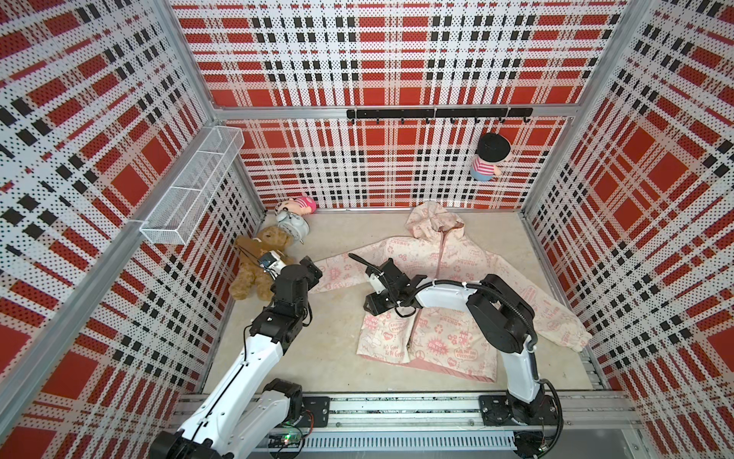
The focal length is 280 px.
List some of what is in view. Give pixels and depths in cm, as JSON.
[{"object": "pink plush doll", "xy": [301, 205], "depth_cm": 117.7}, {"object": "white wire mesh basket", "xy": [170, 221], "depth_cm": 69.3}, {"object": "black-haired striped doll", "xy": [492, 148], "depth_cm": 94.2}]
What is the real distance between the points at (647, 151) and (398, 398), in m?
0.916
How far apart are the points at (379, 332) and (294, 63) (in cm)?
84.6
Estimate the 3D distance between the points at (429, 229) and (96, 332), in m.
0.934
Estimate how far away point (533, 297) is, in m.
0.962
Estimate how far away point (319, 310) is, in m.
0.947
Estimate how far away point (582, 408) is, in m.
0.762
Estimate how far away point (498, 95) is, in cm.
89.8
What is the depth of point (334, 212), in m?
1.300
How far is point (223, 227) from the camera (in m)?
0.998
